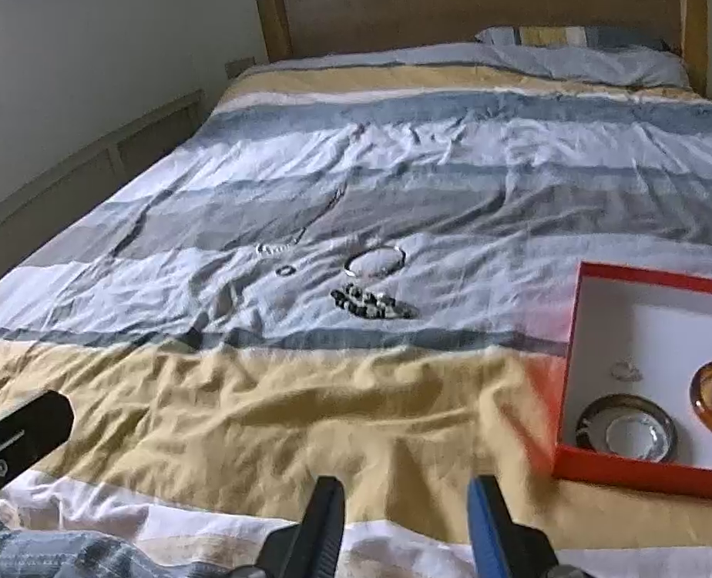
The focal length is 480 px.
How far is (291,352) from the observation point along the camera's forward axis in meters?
0.425

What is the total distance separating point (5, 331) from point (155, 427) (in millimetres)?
462

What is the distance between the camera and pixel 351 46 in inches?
72.19

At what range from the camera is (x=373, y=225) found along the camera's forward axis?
1.987ft

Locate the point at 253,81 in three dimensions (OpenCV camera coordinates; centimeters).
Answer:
(-38.9, -78.3, 162.4)

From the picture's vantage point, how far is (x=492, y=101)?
1.137 m

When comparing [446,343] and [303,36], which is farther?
[303,36]

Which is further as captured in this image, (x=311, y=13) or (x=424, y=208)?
(x=311, y=13)

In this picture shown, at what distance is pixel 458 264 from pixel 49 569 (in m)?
0.477

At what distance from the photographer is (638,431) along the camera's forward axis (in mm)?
281

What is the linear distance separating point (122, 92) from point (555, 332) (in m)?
2.008

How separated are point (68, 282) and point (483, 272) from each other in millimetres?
634

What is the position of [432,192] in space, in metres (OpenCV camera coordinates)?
(0.108, -0.142, 0.672)

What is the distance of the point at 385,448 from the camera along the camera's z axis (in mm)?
300

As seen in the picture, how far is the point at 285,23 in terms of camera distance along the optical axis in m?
1.861

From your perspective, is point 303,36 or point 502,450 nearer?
point 502,450

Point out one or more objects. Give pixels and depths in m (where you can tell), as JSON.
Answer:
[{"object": "silver bangle", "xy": [375, 262]}, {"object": "red box", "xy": [683, 486], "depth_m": 0.222}, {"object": "dark bangle", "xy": [626, 436]}, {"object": "thin necklace", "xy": [275, 248]}, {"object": "dark beaded bracelet", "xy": [375, 302]}]

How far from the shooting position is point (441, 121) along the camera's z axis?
1031 millimetres
